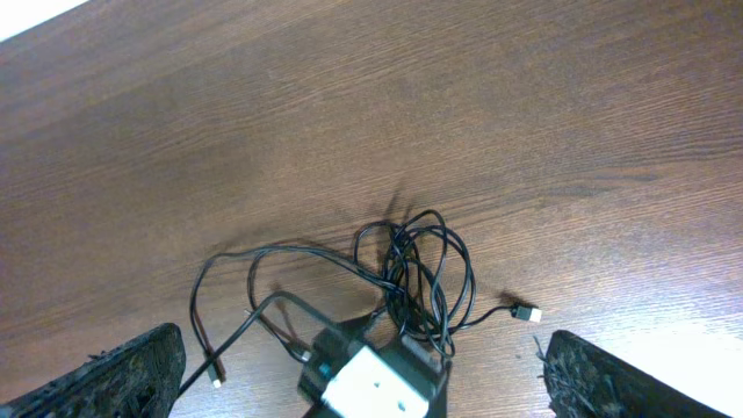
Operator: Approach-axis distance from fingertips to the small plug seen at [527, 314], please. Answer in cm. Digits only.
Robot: 20.3
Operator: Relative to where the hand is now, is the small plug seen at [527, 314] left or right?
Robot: right
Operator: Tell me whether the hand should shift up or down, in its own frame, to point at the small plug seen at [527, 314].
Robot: down
